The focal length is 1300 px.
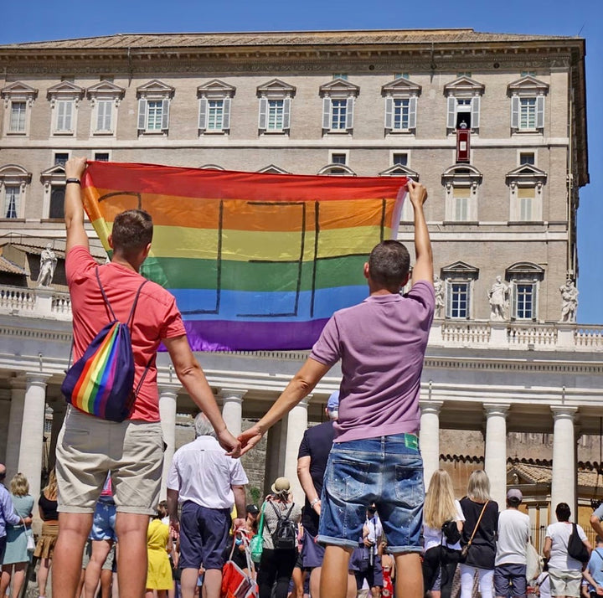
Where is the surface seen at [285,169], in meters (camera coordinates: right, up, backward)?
(-0.76, 6.04, -60.56)

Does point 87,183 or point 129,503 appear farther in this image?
point 87,183

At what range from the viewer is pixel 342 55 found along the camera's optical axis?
6072 cm

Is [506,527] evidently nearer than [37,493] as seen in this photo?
Yes

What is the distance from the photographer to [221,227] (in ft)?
39.5

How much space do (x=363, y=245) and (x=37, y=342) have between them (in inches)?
1300

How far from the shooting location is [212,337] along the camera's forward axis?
1168cm

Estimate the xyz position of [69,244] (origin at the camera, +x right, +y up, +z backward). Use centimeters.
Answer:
(-157, 37, -878)

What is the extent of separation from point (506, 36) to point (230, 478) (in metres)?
52.3

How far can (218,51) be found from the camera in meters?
61.4

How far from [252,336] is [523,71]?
50.5 m

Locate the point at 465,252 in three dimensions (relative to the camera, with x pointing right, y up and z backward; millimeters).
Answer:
(7341, 2084, -58156)

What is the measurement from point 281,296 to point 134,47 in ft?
172

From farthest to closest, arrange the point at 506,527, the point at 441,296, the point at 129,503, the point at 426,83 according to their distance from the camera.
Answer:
1. the point at 426,83
2. the point at 441,296
3. the point at 506,527
4. the point at 129,503

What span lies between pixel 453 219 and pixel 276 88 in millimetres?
10645

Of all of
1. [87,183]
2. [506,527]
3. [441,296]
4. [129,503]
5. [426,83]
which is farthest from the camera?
[426,83]

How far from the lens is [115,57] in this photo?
62656mm

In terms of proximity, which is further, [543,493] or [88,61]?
[88,61]

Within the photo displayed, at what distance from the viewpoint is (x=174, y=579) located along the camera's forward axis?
63.0 feet

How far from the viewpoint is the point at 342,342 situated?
8.12 metres

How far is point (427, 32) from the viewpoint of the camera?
65.3 metres

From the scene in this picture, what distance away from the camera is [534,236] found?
57.6m

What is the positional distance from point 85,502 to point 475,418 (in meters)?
42.3
